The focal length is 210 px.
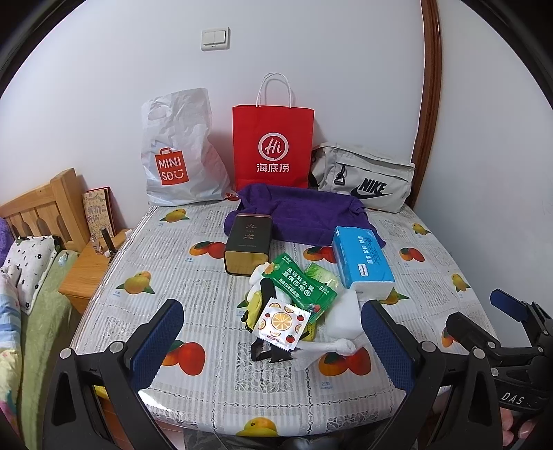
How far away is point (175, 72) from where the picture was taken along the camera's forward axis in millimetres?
470

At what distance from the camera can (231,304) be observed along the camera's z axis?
0.338 metres

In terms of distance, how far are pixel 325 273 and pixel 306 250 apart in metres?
0.141

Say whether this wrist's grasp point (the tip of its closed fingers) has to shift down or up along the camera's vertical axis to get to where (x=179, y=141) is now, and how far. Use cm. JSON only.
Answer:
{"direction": "up", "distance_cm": 27.8}

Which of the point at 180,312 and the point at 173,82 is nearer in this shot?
the point at 180,312

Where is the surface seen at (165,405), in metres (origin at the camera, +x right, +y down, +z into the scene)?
(-0.143, 0.219, 0.191)

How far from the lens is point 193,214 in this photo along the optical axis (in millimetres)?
549

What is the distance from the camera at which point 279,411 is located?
20.6 cm

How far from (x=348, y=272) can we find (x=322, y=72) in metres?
0.629

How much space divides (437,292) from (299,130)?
0.546 meters

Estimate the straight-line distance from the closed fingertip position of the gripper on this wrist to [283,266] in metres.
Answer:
0.209

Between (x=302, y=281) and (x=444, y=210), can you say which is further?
(x=444, y=210)

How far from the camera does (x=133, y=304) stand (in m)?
0.310

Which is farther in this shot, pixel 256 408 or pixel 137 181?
pixel 137 181

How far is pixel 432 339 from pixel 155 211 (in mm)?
752

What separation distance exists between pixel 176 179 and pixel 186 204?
91mm

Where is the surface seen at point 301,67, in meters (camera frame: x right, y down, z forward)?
(0.092, -0.551, 0.508)

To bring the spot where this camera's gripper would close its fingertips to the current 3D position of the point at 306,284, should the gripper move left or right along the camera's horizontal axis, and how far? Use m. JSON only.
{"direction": "right", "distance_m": 0.050}

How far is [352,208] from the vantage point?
22.54 inches

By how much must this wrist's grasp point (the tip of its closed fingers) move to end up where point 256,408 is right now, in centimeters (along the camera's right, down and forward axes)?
(-2.0, 17.9, 7.8)

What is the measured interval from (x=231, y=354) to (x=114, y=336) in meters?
0.205

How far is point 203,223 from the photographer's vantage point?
20.41 inches

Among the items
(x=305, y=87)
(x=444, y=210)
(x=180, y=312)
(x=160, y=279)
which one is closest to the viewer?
(x=180, y=312)

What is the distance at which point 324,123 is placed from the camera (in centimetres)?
63.1

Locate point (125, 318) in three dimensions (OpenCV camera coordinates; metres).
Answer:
(-0.254, 0.135, 0.285)

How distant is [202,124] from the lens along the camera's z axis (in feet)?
1.467

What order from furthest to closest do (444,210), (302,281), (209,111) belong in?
1. (444,210)
2. (209,111)
3. (302,281)
